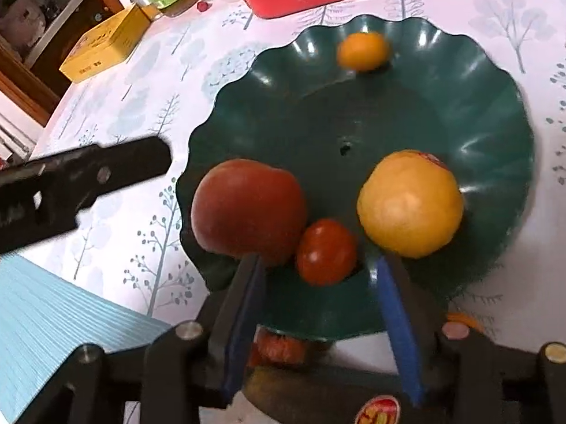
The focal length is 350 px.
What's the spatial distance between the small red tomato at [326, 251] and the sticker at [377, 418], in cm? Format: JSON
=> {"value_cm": 8.9}
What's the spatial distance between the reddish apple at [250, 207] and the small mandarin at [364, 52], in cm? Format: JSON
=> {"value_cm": 14.1}
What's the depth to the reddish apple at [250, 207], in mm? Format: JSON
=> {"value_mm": 173}
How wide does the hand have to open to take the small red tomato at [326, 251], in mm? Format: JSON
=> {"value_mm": 37}
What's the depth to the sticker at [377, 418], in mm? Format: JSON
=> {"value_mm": 126}
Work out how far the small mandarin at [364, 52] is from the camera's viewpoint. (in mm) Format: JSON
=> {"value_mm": 242}
